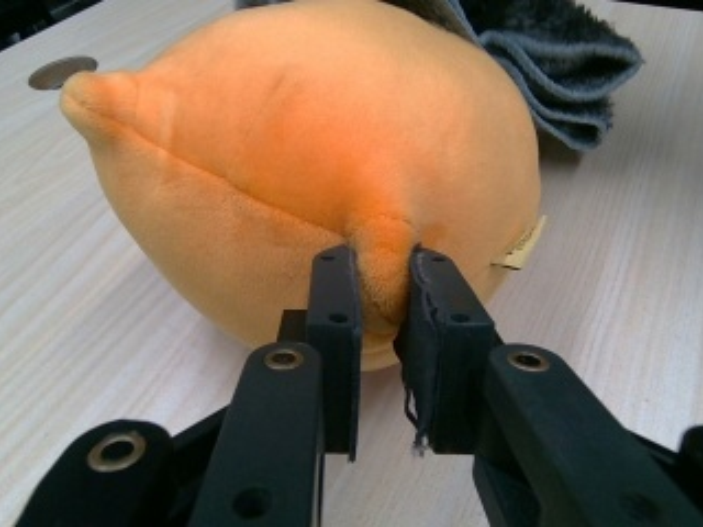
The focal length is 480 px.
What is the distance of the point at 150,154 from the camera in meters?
0.108

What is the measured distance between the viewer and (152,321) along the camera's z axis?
0.629 ft

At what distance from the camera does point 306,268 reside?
0.108 meters

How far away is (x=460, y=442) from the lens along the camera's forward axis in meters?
0.082

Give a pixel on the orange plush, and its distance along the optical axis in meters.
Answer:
[378,273], 0.096 meters

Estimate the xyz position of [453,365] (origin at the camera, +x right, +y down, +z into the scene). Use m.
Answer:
(0.016, 0.016, 0.077)

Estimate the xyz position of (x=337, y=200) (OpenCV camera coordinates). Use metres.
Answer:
(-0.003, -0.013, 0.101)

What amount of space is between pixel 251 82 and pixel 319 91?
1.8cm

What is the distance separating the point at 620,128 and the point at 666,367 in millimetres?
146

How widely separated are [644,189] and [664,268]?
0.162ft

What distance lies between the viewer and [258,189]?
11.7 cm

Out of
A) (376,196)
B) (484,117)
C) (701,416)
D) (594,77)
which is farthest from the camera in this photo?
(594,77)

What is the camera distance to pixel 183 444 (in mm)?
64

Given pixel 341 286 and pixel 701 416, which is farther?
pixel 701 416

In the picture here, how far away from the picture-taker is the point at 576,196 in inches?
8.86

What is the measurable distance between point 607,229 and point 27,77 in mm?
396

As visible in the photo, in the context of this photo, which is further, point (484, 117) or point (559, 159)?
point (559, 159)

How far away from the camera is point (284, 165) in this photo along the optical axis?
0.389ft
